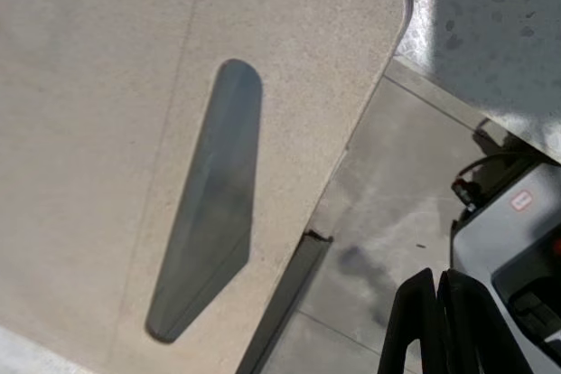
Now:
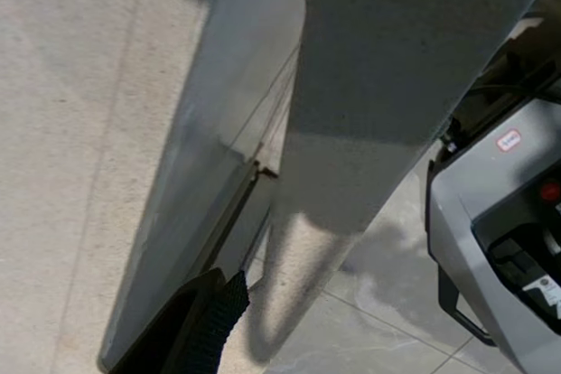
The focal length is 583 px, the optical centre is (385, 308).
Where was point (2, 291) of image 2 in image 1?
[87, 270]
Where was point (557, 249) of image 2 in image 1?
out of view
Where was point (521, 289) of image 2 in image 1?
[543, 341]
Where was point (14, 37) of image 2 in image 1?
[109, 107]
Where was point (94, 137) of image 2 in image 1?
[149, 163]
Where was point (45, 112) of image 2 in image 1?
[123, 149]
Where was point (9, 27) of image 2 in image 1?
[107, 102]
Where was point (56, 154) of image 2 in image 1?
[127, 174]
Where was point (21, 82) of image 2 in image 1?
[111, 132]
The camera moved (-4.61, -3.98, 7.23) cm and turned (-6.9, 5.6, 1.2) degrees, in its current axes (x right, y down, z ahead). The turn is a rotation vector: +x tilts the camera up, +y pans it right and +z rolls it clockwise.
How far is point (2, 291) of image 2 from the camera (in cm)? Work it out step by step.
In image 1: (87, 270)
Lens distortion: small
With the camera's turn undone = (87, 270) rotated by (6.9, -5.6, -1.2) degrees = (4, 202)
Shift in y = 202 - 291 = -89 px
Pixels from centre = 202 - 308 = -106 px
Depth = (focal length × move down - pixels from centre × move ahead) / shift = (583 × (-3.98) - (-106) × 7.23) / (-89) = (-2320.34 - (-766.38)) / (-89) = -1553.96 / (-89) = 17.5 cm
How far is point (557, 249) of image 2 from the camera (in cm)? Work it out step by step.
In image 1: out of view, so can't triangulate
Estimated depth ≈ 82.2 cm
